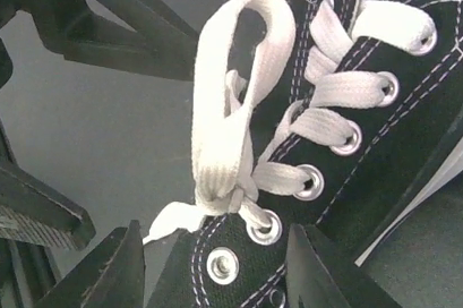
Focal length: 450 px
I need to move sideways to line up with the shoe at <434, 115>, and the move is 2.3 inches to the right.
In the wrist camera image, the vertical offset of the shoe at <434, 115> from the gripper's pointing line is 0.6 inches up.
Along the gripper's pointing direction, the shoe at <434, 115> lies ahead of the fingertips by 1.4 inches.
